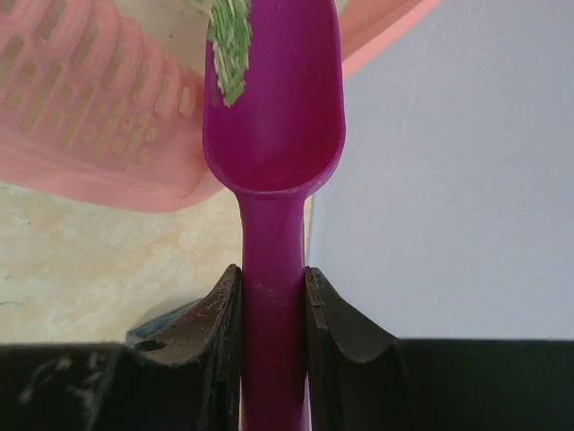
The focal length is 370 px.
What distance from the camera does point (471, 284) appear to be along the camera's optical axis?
0.432 m

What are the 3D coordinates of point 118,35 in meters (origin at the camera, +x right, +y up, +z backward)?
(-0.060, 0.064, -0.132)

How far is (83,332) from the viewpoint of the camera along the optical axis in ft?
1.036

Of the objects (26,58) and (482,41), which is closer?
(26,58)

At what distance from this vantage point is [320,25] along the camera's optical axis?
0.164 meters

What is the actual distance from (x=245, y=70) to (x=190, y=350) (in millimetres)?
130

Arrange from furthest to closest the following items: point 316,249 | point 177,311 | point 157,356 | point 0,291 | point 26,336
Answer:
point 316,249 > point 177,311 > point 26,336 > point 0,291 > point 157,356

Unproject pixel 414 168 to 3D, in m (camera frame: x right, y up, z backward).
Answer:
(0.139, 0.051, -0.404)

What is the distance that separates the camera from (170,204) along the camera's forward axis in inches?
7.82

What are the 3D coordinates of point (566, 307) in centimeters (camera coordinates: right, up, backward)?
(27.8, -9.2, -36.0)

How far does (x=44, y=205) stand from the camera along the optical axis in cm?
23.4

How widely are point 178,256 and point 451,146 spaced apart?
0.288 metres

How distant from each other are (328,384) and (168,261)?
309mm

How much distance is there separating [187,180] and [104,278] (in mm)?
166

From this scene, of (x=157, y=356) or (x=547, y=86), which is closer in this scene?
(x=157, y=356)

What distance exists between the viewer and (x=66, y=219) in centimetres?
25.1

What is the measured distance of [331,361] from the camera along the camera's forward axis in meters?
0.069

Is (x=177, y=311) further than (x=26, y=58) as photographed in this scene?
Yes

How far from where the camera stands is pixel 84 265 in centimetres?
28.2

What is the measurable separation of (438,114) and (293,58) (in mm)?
236

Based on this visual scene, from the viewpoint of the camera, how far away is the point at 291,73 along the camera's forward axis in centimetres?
16.3

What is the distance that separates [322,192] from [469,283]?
0.224m

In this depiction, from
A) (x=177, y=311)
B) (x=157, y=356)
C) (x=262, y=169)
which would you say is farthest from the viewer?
(x=177, y=311)
